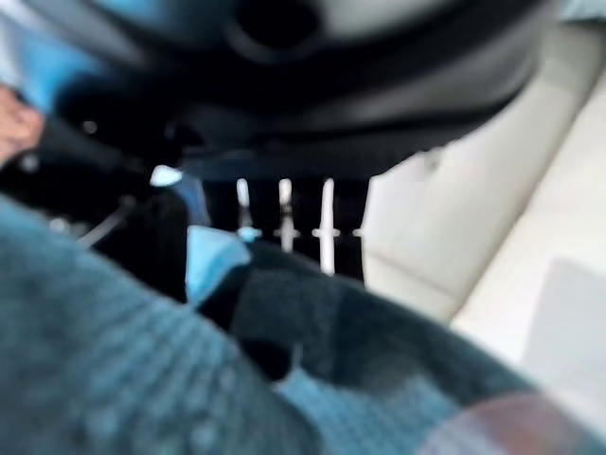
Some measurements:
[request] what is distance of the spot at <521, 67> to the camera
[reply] 5.1 centimeters
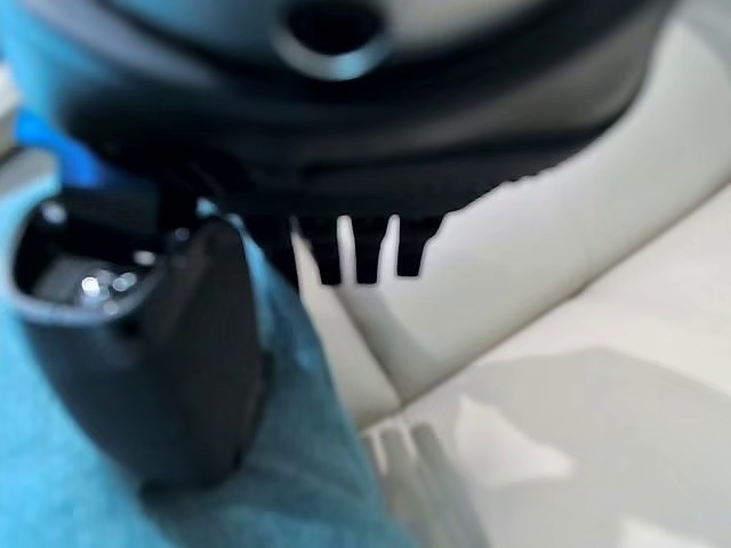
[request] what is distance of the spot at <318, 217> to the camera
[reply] 8.5 centimeters
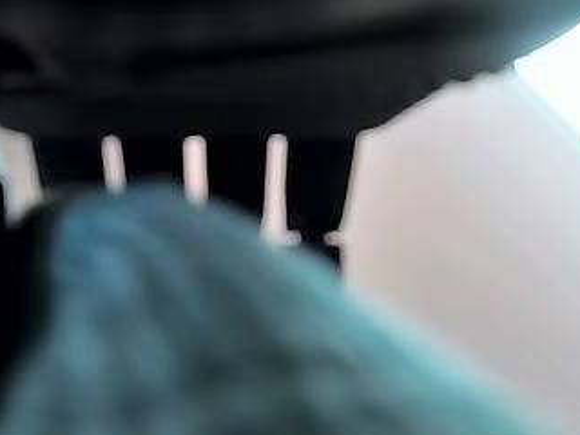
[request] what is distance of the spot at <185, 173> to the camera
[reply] 11.5 centimeters
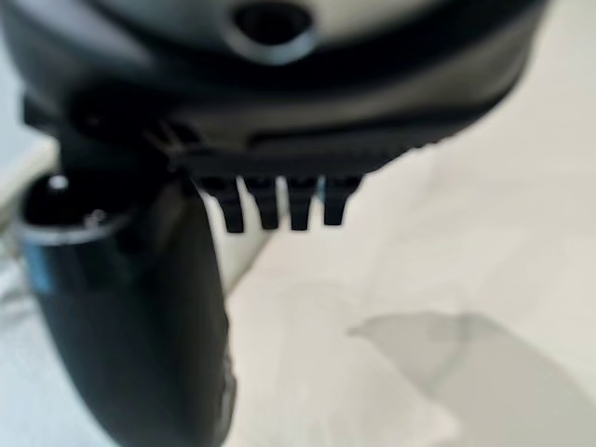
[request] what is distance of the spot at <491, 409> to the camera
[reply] 20.0 centimeters
